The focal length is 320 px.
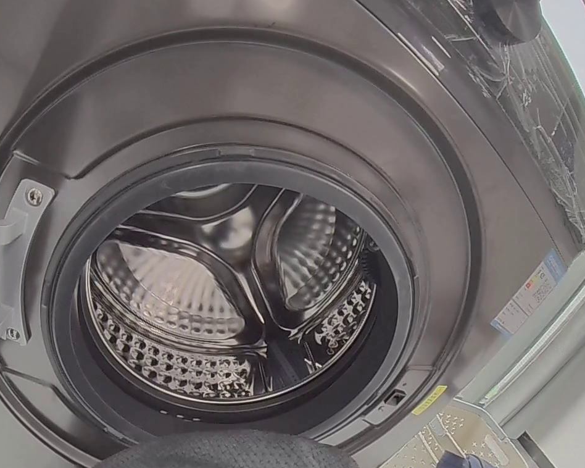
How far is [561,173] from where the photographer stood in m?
0.237

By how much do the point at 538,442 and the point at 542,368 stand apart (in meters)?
0.515

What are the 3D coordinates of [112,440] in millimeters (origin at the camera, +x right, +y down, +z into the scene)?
(-191, 196, 258)

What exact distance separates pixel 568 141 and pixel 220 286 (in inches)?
20.33

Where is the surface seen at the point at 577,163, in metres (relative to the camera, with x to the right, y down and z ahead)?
(0.265, -0.084, 0.242)

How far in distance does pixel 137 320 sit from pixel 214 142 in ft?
1.401

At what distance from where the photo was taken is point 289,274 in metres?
0.569

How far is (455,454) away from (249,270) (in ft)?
1.760

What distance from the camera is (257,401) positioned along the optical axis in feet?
1.222

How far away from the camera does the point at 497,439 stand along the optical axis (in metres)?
0.705

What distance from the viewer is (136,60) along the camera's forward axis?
0.555 ft

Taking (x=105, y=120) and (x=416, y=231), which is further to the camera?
(x=416, y=231)

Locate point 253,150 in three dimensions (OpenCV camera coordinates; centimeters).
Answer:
(-2.4, -5.1, 19.9)

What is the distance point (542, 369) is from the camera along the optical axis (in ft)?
4.879

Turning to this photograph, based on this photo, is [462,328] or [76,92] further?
[462,328]

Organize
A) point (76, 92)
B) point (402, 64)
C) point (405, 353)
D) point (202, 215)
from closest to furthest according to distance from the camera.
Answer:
1. point (76, 92)
2. point (402, 64)
3. point (405, 353)
4. point (202, 215)

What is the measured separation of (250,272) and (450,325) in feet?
1.125

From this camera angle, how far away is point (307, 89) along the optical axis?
19.7 centimetres

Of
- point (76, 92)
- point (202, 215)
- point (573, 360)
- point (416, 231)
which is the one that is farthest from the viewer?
point (573, 360)

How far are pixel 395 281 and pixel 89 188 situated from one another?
0.237 m

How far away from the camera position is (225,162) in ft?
0.645

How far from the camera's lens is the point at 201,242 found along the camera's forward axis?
20.14 inches

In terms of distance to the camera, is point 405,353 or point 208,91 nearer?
point 208,91
